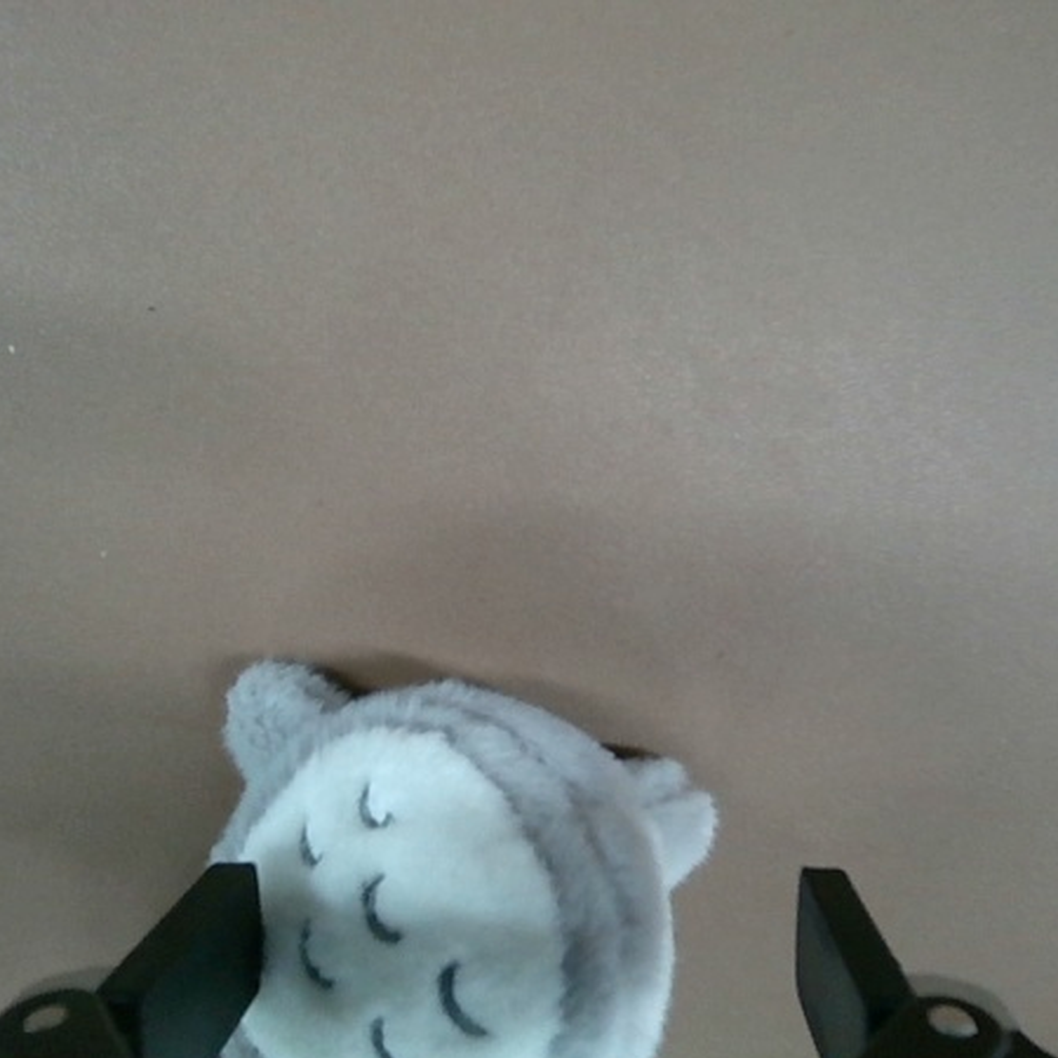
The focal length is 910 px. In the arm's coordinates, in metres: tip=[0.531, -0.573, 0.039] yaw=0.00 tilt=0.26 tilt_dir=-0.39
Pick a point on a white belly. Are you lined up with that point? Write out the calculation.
White belly: at (443, 941)
Going straight down, the gripper lands at: (528, 918)
Gap right in the image ~ -0.017 m
Gap up in the image ~ 0.011 m (measured in the arm's xy plane; from this camera angle, the point appears below the landing spot)
Image right, in the arm's axes = (cos(yaw), sin(yaw)) = (cos(0.00), sin(0.00)) = (1.000, 0.000)
Image up, in the arm's axes = (-sin(yaw), cos(yaw)) = (0.000, 1.000)
Move = gap right * image right + gap up * image up = -0.017 * (1.000, 0.000) + 0.011 * (0.000, 1.000) = (-0.017, 0.011) m
New position = tip + move = (0.531, -0.573) + (-0.017, 0.011) = (0.514, -0.562) m
Length of the move = sqrt((-0.017)**2 + 0.011**2) = 0.02025 m
Lined up (within 0.02 m)? 0.02025 >= 0.02, so no
